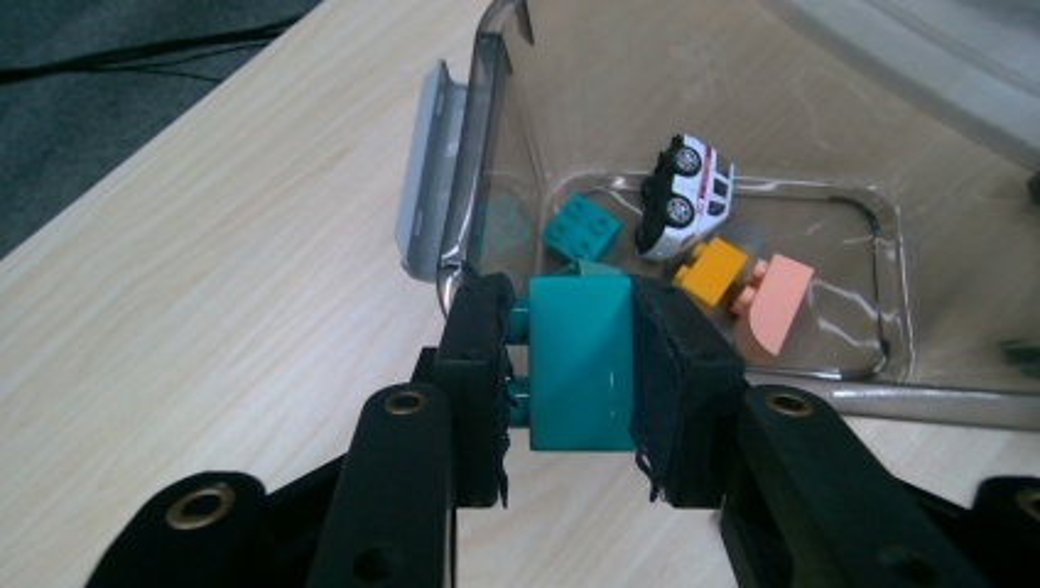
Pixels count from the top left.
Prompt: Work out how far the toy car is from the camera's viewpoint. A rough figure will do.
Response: ~26 centimeters

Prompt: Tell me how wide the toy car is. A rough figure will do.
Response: ~5 centimeters

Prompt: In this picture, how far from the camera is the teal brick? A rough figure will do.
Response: ~10 centimeters

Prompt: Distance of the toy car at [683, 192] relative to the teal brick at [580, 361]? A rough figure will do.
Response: ~19 centimeters

